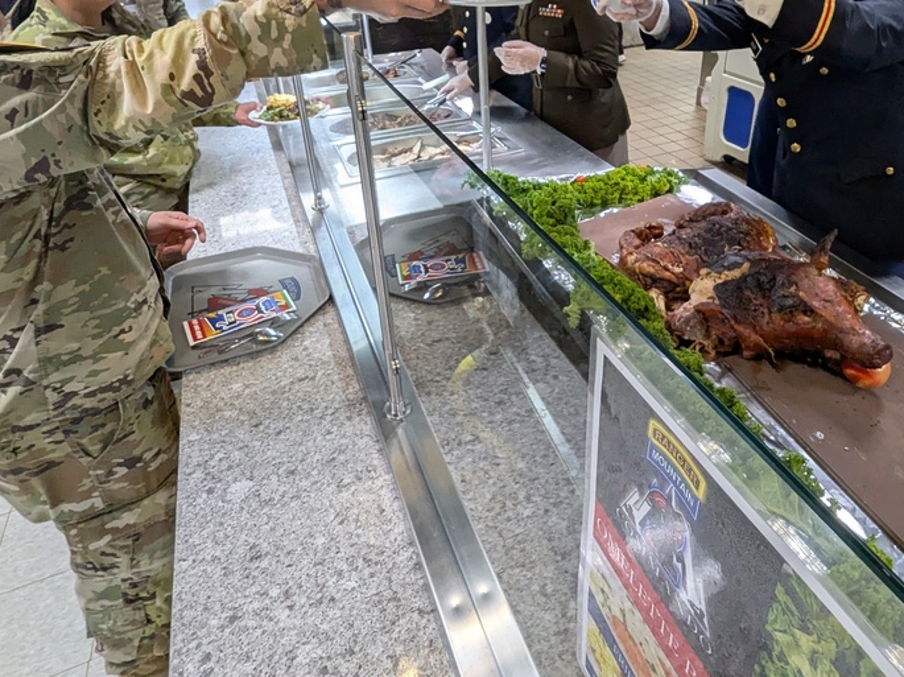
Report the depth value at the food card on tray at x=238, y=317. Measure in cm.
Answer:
164.2
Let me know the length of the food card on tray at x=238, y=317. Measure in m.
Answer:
0.233
